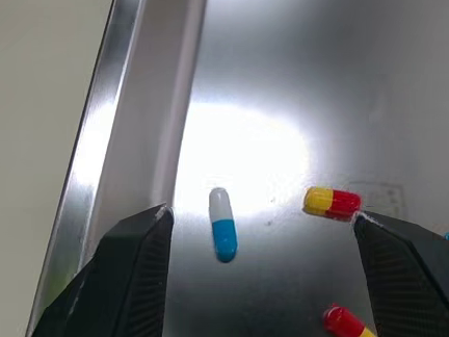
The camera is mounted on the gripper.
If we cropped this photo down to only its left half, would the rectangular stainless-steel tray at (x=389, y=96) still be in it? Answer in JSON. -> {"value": "no"}
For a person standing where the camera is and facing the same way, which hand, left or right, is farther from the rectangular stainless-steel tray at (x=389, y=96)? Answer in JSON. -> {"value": "left"}
